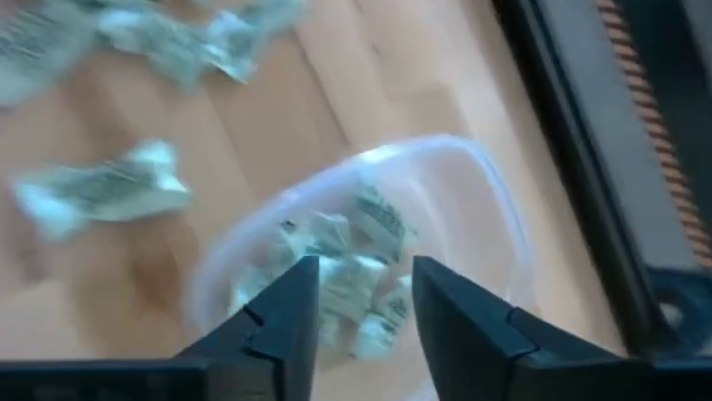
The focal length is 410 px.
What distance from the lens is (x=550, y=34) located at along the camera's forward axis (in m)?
0.254

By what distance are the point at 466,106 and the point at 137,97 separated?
0.174m

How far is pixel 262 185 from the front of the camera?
19.3 cm

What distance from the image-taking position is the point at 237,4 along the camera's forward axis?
0.644 ft

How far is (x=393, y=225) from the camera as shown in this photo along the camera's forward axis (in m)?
0.207

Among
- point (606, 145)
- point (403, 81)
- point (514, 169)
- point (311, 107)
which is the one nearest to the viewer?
point (311, 107)

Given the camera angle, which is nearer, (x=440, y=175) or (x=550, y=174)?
(x=440, y=175)

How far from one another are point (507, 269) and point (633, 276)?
0.091m

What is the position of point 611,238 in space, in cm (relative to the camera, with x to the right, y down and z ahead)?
(16.0, 2.4, 26.2)

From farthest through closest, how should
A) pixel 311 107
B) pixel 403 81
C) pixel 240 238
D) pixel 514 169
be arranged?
pixel 514 169 → pixel 403 81 → pixel 311 107 → pixel 240 238

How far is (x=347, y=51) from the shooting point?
8.55 inches

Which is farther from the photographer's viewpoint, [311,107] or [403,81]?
[403,81]

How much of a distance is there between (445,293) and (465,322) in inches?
0.40

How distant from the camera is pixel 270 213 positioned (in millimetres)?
192

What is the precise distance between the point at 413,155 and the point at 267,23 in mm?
100

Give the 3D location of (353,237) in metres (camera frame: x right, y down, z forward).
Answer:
(-0.001, 0.018, 0.199)

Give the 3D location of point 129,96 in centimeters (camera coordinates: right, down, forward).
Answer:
(-9.9, -4.5, 17.4)

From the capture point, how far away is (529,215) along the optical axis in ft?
0.832

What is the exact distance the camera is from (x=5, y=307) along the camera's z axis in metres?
0.150

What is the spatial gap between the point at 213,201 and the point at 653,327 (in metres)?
0.275

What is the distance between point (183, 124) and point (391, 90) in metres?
0.109

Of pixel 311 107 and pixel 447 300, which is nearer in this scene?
pixel 447 300

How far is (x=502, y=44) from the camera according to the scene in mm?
259
